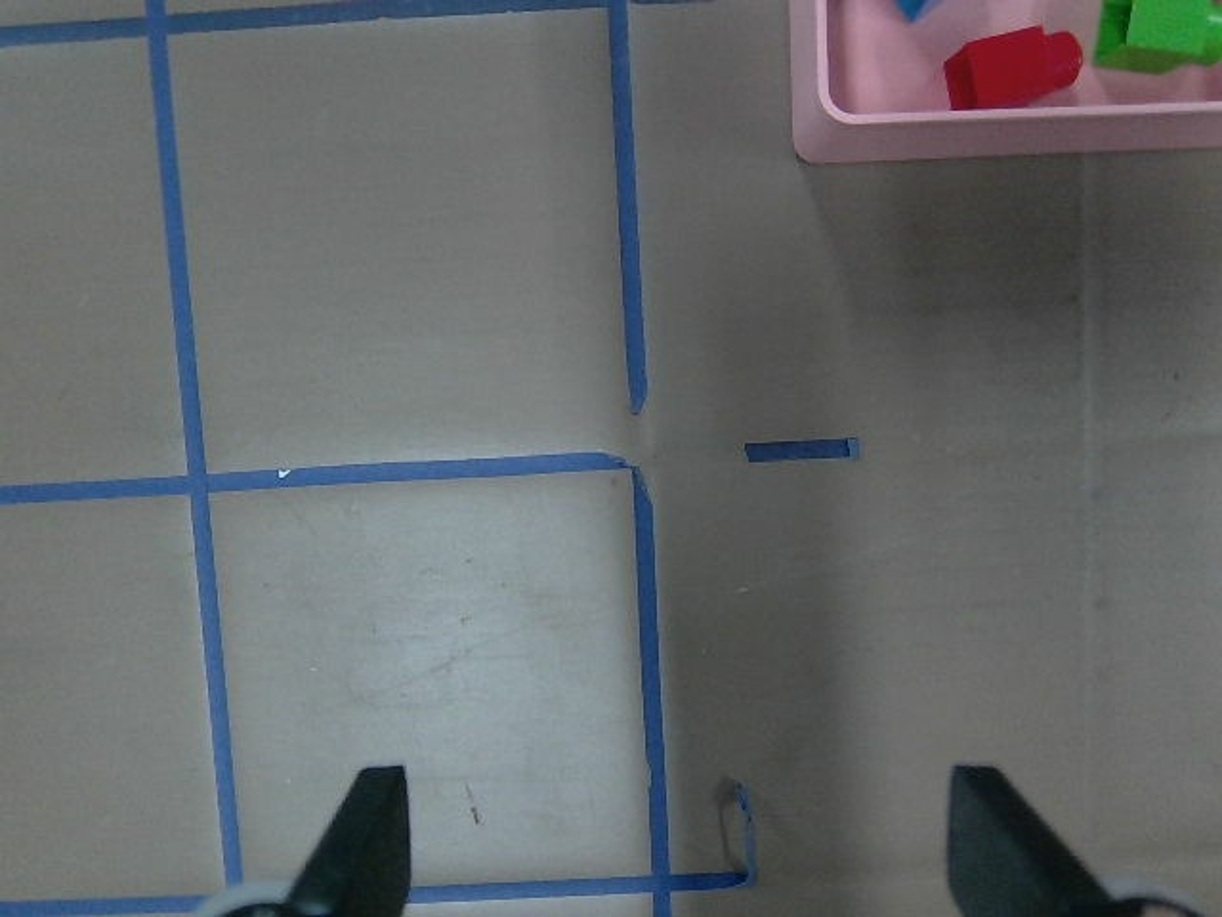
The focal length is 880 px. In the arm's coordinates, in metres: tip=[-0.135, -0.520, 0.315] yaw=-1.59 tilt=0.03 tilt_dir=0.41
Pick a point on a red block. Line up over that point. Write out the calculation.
Red block: pixel (999, 71)
Where the gripper would land: (647, 521)
Gap right in the image ~ 0.173 m
Gap up in the image ~ 0.224 m
Image right, in the arm's axes = (cos(yaw), sin(yaw)) = (cos(-1.59), sin(-1.59)) = (-0.019, -1.000)
Image up, in the arm's axes = (-sin(yaw), cos(yaw)) = (1.000, -0.019)
Move = gap right * image right + gap up * image up = 0.173 * (-0.019, -1.000) + 0.224 * (1.000, -0.019) = (0.221, -0.177) m
Target = tip + move = (-0.135, -0.520) + (0.221, -0.177) = (0.086, -0.697) m
Distance to move = sqrt(0.221**2 + (-0.177)**2) = 0.283 m
Lined up before moving (within 0.02 m)? 0.283 >= 0.02, so no
